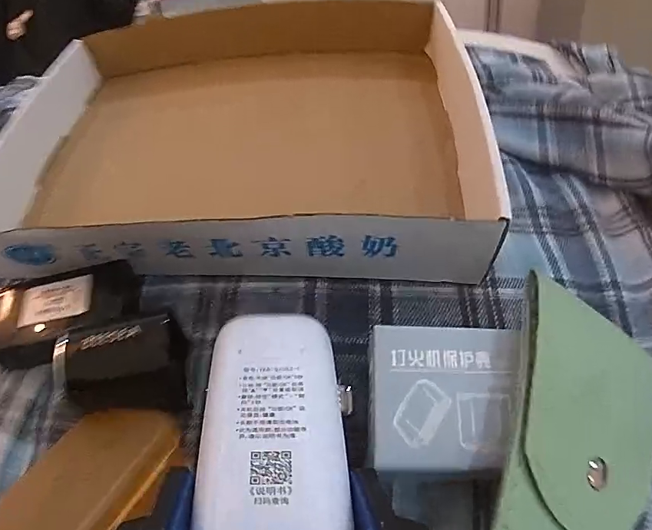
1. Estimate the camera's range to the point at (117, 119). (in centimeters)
26.8 centimeters
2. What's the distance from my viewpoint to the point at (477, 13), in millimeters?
1381 millimeters
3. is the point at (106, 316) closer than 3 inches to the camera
no
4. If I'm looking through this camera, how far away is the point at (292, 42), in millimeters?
281 millimeters
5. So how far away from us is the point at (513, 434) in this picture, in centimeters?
11.3 centimeters
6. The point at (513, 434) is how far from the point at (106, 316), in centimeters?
14.4 centimeters
